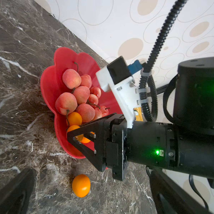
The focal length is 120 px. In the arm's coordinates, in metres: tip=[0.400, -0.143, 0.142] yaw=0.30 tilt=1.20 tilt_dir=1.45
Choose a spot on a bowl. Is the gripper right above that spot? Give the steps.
Bowl: pixel (51, 83)
Going straight down, the gripper lands at: (25, 179)
Gap right in the picture ≈ -0.006 m (as if seen from straight overhead; perspective puts the point's pixel right of the landing spot)
Gap up in the picture ≈ 0.144 m
Picture right, in the arm's axes = (cos(yaw), sin(yaw)) = (cos(0.30), sin(0.30)) = (0.955, 0.296)
Picture up, in the arm's axes = (-sin(yaw), cos(yaw)) = (-0.296, 0.955)
Move = gap right * picture right + gap up * picture up = -0.006 * (0.955, 0.296) + 0.144 * (-0.296, 0.955) = (-0.048, 0.136) m
Target = tip + move = (0.400, -0.143) + (-0.048, 0.136) = (0.352, -0.007) m
Length of the move = sqrt((-0.048)^2 + 0.136^2) = 0.144 m
Lined up (within 0.02 m)? 0.144 >= 0.02, so no
